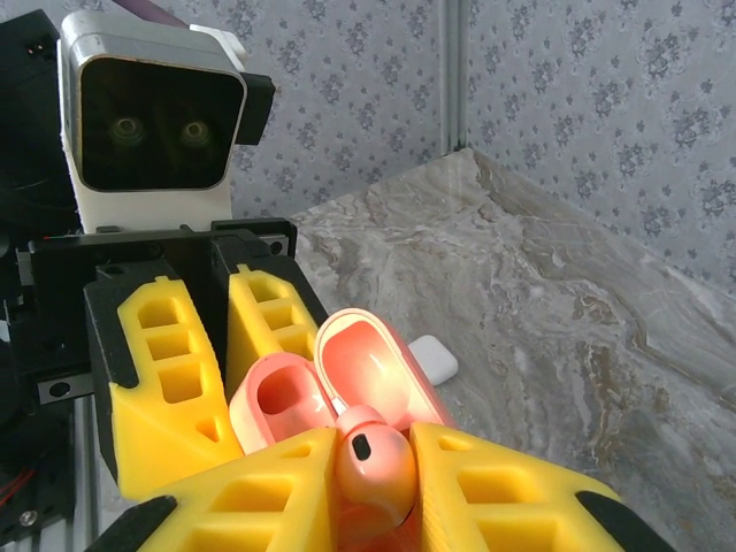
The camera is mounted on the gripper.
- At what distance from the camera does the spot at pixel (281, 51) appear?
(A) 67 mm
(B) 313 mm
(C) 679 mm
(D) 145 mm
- (C)
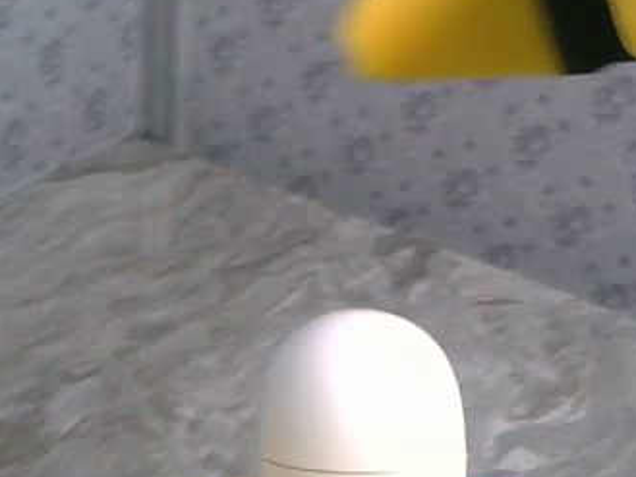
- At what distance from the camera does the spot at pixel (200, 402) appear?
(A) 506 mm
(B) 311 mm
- (A)
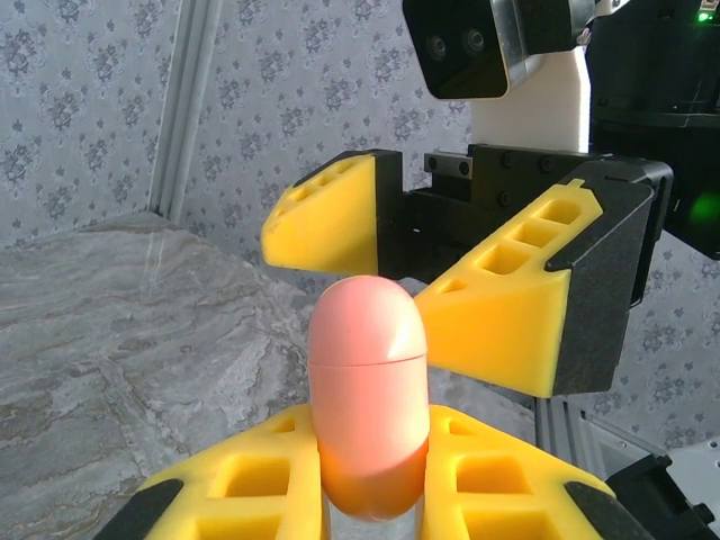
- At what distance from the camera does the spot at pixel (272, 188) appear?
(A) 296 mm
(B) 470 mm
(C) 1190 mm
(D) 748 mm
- (D)
